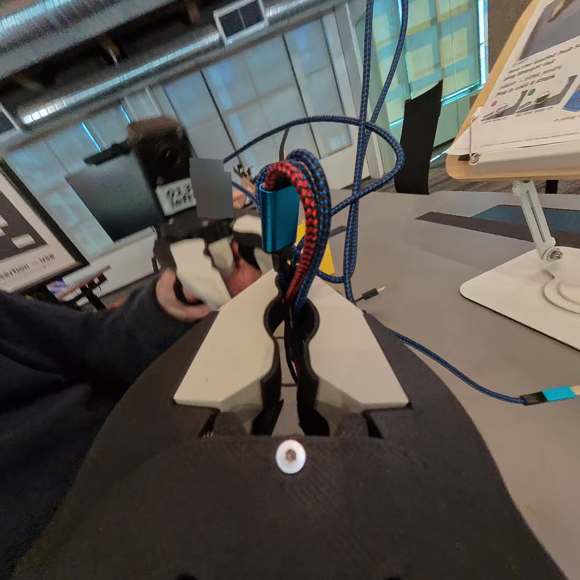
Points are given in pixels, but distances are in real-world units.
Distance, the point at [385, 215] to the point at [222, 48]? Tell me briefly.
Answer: 448.3 cm
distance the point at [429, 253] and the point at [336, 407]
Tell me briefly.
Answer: Approximately 51.2 cm.
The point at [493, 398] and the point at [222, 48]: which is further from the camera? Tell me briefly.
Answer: the point at [222, 48]
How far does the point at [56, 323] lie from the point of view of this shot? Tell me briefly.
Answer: Somewhere near 33.2 cm.
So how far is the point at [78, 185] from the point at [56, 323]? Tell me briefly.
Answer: Estimated: 401.7 cm.
